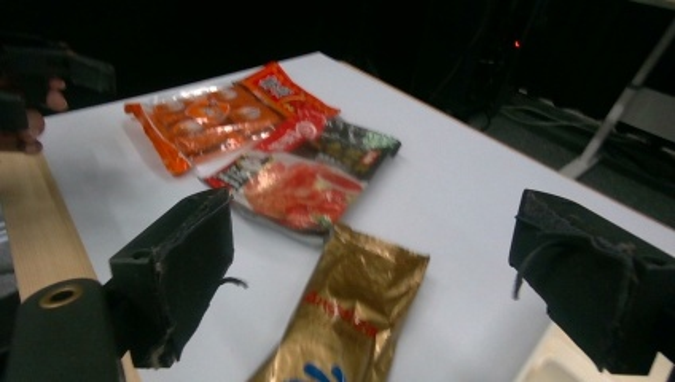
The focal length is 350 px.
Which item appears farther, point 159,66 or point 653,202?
point 653,202

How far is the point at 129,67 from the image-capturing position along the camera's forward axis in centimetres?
100.3

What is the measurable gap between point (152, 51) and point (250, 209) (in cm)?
95.5

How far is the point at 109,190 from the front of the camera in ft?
1.225

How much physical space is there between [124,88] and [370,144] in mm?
933

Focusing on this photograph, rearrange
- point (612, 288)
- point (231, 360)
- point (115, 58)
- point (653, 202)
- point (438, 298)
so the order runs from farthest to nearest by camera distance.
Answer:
1. point (653, 202)
2. point (115, 58)
3. point (438, 298)
4. point (231, 360)
5. point (612, 288)

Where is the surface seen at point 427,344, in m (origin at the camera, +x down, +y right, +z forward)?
(0.121, 0.071, 0.271)

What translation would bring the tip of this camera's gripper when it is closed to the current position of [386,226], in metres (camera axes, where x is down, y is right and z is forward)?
(0.032, 0.043, 0.251)

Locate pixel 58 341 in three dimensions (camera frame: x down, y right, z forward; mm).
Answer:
(22, -40, 49)

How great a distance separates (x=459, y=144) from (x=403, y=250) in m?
0.250

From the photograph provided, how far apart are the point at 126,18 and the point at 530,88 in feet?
6.812

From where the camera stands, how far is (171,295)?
66 millimetres

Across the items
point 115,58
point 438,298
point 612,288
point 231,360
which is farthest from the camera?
point 115,58

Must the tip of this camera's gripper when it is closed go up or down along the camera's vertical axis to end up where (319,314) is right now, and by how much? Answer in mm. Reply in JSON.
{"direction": "down", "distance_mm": 83}

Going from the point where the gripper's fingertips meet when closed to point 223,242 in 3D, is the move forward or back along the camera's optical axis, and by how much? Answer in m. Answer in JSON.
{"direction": "back", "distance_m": 0.028}

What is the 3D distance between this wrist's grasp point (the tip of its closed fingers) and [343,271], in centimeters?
18.3

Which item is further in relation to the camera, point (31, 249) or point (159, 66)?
point (159, 66)

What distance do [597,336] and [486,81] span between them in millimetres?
1956

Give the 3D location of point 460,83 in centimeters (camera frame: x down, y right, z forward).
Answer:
(-50.1, 58.1, 161.6)

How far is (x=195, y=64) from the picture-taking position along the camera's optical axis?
1154 millimetres

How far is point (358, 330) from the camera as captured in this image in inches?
9.79

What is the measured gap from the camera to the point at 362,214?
1.229ft

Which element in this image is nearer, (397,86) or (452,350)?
(452,350)

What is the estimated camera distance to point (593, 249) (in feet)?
0.220

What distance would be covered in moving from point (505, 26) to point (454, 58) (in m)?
0.499

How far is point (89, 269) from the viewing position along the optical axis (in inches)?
11.85

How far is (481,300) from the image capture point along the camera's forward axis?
305mm
